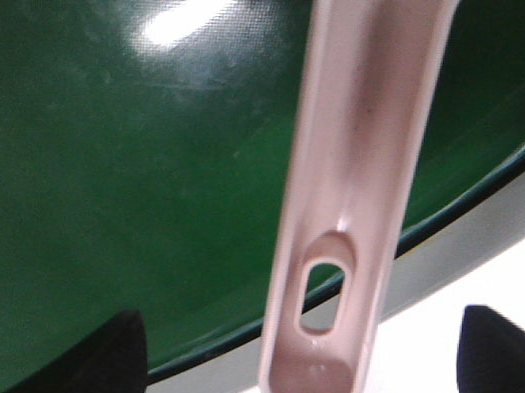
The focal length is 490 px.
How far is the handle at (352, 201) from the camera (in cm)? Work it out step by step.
Physical size ≈ 3.0 cm
Edge pixels: (285, 186), (403, 214)
Size in pixels = √((403 − 285)² + (214 − 186)²) = 121 px
Depth = focal length × physical size ÷ size in pixels = 490 × 3.0 ÷ 121 = 12.1 cm
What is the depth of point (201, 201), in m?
0.226
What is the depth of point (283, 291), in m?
0.130
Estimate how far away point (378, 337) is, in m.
0.208
